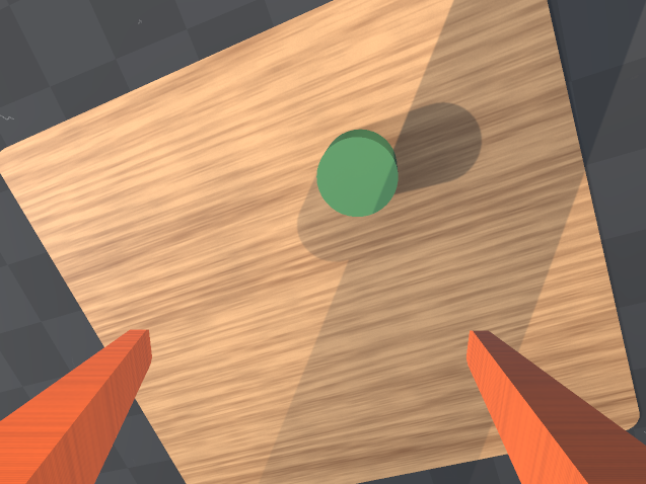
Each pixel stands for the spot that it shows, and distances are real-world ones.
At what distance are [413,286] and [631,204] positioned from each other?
0.14 meters

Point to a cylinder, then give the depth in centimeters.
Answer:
(358, 173), 26.7 centimeters

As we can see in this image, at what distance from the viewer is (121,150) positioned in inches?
12.25

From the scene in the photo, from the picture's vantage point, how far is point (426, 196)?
29.8 centimetres

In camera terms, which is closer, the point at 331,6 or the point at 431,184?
the point at 331,6

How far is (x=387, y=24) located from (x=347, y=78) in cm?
3.5

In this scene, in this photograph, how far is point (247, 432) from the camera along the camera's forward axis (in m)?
0.38

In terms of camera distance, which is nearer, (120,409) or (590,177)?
(120,409)

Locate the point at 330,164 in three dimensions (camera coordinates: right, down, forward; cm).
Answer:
(0.4, -4.2, 26.7)

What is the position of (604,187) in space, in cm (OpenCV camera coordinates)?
(16.4, -3.2, 28.4)

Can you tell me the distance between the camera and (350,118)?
11.30 inches

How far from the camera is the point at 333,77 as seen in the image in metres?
0.28

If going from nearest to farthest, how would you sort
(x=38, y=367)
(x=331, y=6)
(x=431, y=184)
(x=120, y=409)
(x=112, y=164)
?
(x=120, y=409) < (x=331, y=6) < (x=431, y=184) < (x=112, y=164) < (x=38, y=367)

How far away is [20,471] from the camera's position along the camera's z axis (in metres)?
0.07

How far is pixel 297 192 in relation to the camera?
1.007 ft

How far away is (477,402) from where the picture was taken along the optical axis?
346 mm

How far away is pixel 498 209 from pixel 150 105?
0.22 meters

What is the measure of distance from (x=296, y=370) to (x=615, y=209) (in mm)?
232
